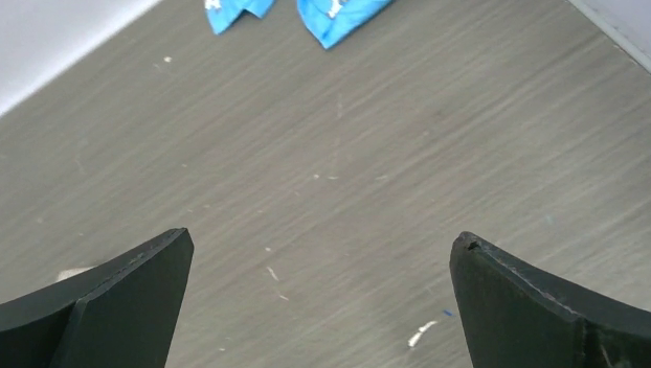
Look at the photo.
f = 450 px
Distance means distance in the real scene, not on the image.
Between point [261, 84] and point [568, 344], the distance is 47.6 cm.
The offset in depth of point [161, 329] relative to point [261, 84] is -39.2 cm.
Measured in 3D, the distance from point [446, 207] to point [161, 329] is 31.9 cm.
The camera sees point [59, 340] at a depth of 7.8 cm.
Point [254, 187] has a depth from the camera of 47.4 cm.
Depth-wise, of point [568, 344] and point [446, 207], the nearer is point [568, 344].
